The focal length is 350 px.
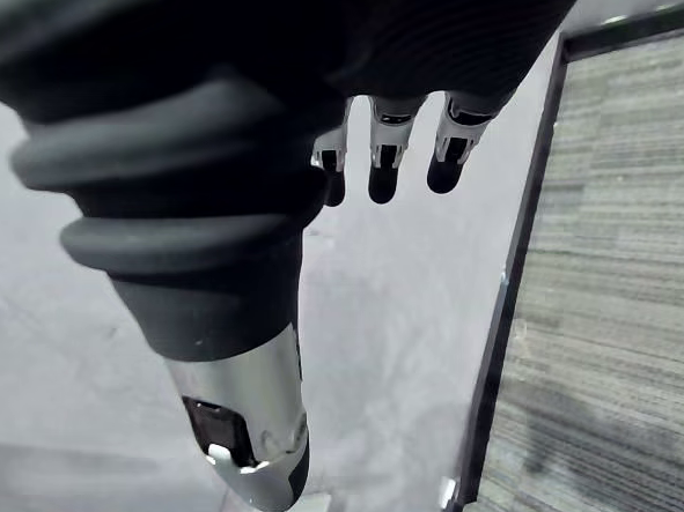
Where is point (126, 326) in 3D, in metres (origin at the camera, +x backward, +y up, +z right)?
(-0.228, -0.047, -0.144)

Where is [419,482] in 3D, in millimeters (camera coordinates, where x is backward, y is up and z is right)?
(-525, -346, 118)

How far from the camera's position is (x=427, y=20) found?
0.053 metres

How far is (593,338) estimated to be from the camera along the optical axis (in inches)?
22.02

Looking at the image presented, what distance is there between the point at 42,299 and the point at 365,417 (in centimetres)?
35.0

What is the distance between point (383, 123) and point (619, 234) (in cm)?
62.0

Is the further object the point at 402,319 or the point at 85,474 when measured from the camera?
the point at 402,319

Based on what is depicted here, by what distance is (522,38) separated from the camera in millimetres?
64

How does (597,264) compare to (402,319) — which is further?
(597,264)

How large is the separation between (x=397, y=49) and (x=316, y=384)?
35.1cm

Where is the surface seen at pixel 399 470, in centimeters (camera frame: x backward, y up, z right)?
(-48.6, -30.4, 8.2)

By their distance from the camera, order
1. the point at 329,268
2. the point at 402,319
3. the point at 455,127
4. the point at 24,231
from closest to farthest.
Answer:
1. the point at 455,127
2. the point at 24,231
3. the point at 329,268
4. the point at 402,319

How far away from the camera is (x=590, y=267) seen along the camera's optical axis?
0.597 m

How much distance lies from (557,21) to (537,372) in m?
0.637

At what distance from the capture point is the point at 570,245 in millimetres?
626

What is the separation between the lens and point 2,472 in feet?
0.598

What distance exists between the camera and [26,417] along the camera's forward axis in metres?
0.191

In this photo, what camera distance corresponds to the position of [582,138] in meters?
0.668

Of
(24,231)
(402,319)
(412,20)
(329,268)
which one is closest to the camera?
(412,20)

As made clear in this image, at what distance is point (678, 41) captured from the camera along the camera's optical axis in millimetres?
607

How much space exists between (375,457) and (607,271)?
47.5 cm

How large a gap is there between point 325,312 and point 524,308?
0.438m

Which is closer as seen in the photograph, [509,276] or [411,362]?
[411,362]
